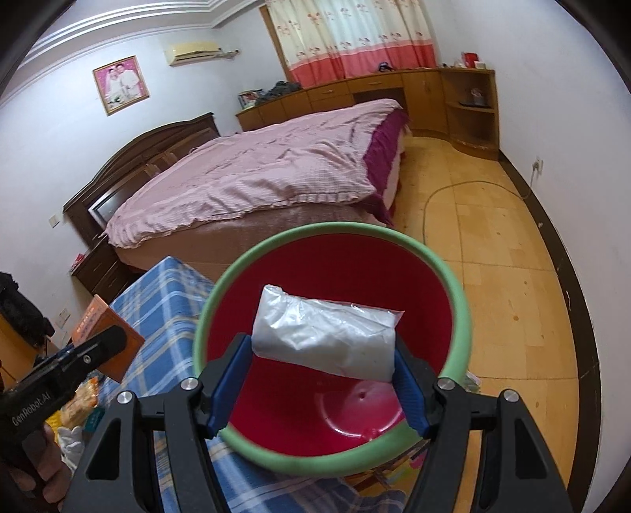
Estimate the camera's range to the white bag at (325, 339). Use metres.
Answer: 0.097 m
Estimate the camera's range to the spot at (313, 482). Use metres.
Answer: 0.171 m
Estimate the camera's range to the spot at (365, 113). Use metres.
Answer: 1.112 m
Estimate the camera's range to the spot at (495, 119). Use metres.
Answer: 1.214 m
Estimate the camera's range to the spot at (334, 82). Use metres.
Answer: 2.115 m
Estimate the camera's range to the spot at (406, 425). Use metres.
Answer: 0.103 m
